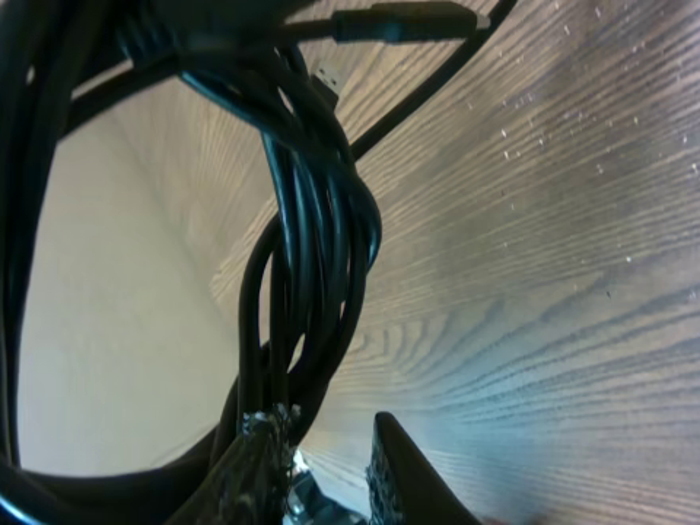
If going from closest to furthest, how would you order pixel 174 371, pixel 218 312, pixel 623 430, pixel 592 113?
pixel 592 113 → pixel 623 430 → pixel 174 371 → pixel 218 312

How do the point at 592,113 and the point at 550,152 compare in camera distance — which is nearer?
the point at 592,113

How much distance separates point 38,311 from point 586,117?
0.812m

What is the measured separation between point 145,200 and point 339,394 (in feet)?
1.780

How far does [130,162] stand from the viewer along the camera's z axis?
0.865 metres

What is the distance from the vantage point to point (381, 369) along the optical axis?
44.6 centimetres

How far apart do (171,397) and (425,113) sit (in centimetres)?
69.4

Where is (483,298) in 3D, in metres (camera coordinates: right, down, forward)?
(0.082, 0.022, 0.296)

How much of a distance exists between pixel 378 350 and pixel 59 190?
674 millimetres

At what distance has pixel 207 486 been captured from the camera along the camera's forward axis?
6.2cm

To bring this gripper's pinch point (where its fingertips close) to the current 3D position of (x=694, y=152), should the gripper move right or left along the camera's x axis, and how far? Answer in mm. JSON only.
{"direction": "right", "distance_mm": 129}

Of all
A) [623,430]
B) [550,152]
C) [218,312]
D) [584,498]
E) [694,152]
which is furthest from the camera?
[218,312]

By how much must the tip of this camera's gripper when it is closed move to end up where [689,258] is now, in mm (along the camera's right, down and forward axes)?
(139, -36, 97)

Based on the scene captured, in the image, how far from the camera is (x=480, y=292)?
29.4 centimetres

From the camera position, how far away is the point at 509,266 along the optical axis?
0.876 feet

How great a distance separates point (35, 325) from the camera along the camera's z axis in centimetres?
72.6

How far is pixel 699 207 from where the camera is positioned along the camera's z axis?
0.181m

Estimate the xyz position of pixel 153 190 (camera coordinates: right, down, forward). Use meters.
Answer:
(-0.367, -0.135, 0.870)

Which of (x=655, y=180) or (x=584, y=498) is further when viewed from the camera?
(x=584, y=498)

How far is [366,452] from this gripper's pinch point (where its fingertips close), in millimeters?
516

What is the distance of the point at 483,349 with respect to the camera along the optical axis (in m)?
0.315

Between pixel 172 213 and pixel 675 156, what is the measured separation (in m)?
0.793

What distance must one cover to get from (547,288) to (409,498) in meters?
0.216

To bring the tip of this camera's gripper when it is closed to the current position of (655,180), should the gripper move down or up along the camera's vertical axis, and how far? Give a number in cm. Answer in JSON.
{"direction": "up", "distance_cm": 6.7}

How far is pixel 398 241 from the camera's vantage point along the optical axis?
338 millimetres

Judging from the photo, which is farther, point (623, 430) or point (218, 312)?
point (218, 312)

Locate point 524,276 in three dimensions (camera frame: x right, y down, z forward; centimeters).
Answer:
(9.5, 0.8, 26.2)
